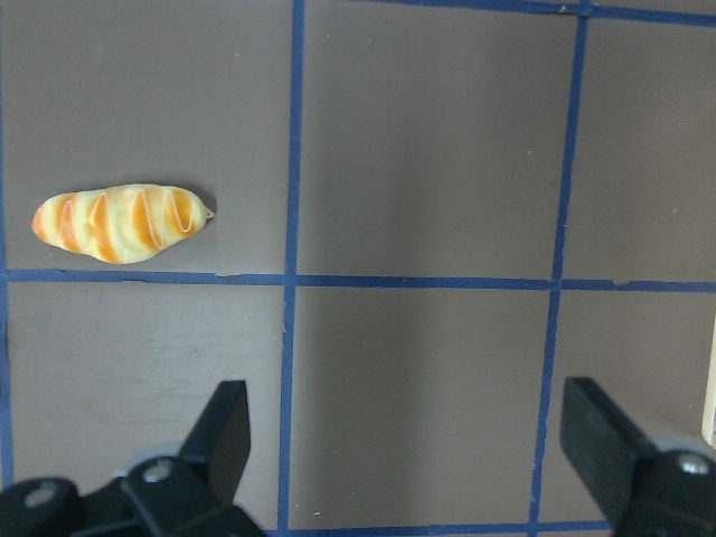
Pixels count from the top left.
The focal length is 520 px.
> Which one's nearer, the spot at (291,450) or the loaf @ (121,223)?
the loaf @ (121,223)
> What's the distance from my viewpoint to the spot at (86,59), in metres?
approximately 0.420 m
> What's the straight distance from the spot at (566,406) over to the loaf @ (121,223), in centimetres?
approximately 36.2 cm
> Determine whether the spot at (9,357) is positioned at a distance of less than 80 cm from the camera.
yes
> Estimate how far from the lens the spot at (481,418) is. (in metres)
approximately 0.492 m
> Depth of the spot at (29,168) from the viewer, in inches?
approximately 16.8 in
